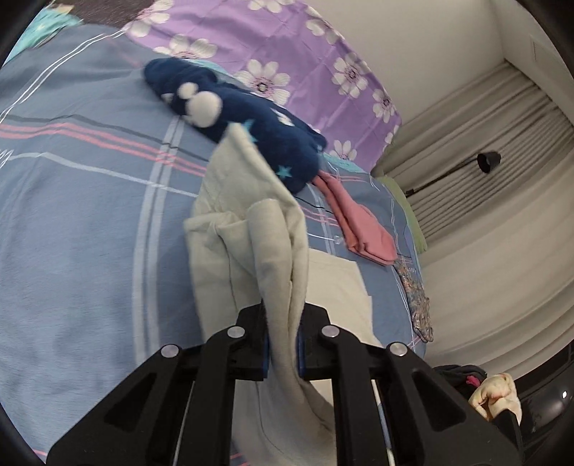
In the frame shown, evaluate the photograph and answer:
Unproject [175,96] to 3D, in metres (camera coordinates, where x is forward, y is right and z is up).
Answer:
(0.280, -0.180, 0.227)

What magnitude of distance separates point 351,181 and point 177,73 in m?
0.722

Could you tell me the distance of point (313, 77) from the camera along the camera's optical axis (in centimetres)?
78.9

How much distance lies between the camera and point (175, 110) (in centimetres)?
30.0

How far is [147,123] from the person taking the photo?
235 millimetres

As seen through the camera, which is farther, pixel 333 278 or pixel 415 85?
pixel 415 85

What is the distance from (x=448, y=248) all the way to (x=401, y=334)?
947mm

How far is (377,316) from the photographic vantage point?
41.9cm

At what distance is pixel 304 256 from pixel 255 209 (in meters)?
0.034

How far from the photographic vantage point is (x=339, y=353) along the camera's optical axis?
0.066 m

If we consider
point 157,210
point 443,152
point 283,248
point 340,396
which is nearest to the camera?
point 340,396

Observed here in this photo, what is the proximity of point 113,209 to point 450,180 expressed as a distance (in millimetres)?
1578

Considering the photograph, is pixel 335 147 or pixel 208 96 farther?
pixel 335 147

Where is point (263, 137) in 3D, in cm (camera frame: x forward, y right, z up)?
(32.4, -3.3, 15.2)

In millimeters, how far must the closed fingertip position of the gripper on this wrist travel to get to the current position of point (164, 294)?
111

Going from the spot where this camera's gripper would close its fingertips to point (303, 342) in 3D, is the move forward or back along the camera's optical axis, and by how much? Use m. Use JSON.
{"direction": "back", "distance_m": 0.052}

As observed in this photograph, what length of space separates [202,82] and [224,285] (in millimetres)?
333

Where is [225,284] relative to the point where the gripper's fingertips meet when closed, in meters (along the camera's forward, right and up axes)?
(0.003, -0.038, 0.002)

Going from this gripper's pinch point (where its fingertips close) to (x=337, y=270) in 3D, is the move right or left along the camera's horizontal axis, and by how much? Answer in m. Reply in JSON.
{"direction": "right", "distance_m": 0.091}

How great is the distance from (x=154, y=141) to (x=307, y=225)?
27.7 centimetres

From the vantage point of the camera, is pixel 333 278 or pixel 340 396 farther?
pixel 333 278

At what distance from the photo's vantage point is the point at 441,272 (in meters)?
1.062

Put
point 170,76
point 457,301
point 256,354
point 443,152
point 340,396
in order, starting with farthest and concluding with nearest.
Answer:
point 443,152, point 457,301, point 170,76, point 256,354, point 340,396

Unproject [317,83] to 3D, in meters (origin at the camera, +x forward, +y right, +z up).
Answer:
(0.814, 0.146, 0.674)

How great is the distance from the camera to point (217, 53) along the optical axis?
0.560 m

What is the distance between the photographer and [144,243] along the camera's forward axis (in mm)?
172

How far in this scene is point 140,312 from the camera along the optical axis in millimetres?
142
